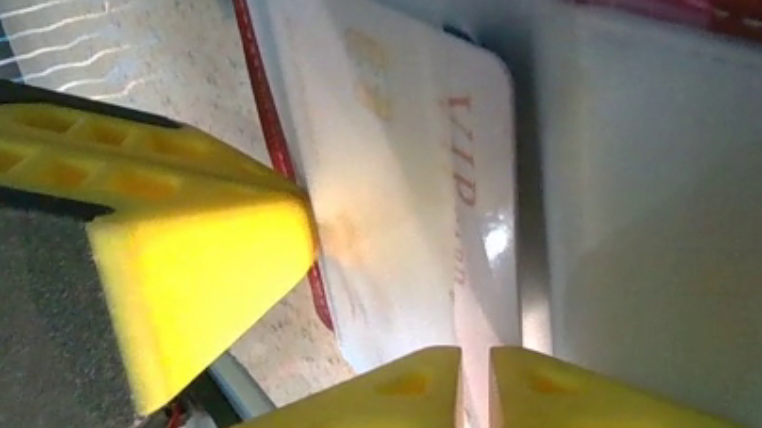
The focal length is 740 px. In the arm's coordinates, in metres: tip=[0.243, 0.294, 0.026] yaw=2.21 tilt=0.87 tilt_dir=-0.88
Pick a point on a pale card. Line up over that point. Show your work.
Pale card: pixel (406, 159)
Spot straight below the gripper: (570, 318)
Error right in the picture ≈ -0.018 m
Error up in the picture ≈ 0.023 m
Picture right, in the arm's axes = (cos(yaw), sin(yaw)) = (cos(2.21), sin(2.21)) = (-0.597, 0.803)
Picture up, in the arm's axes = (-sin(yaw), cos(yaw)) = (-0.803, -0.597)
Move = error right · picture right + error up · picture up = -0.018 · (-0.597, 0.803) + 0.023 · (-0.803, -0.597) = (-0.008, -0.028) m
Target = tip + move = (0.243, 0.294) + (-0.008, -0.028) = (0.235, 0.266) m
Distance to move = √((-0.008)² + (-0.028)²) = 0.029 m
Lined up before moving (within 0.02 m)? 0.029 ≥ 0.02, so no
